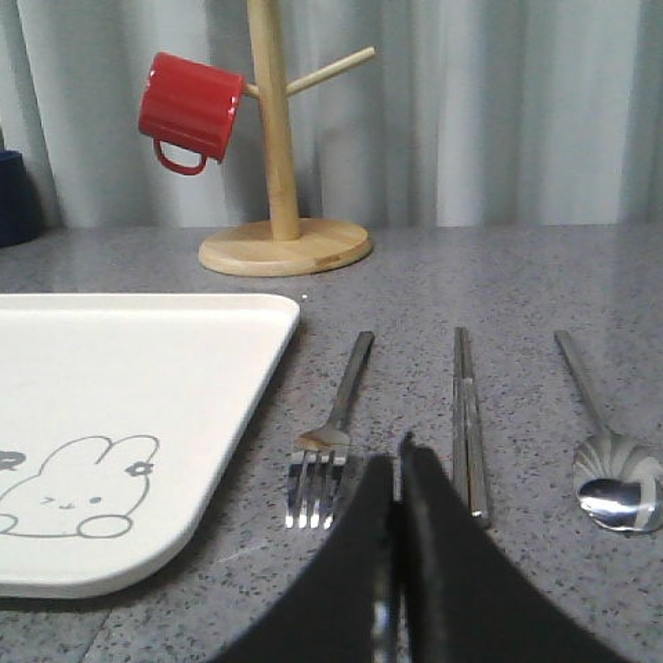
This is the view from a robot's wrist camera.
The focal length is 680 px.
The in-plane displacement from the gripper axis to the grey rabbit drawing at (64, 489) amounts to 5.5 inches left and 3.8 inches down.
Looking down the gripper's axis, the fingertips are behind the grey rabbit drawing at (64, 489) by 5.6 inches.
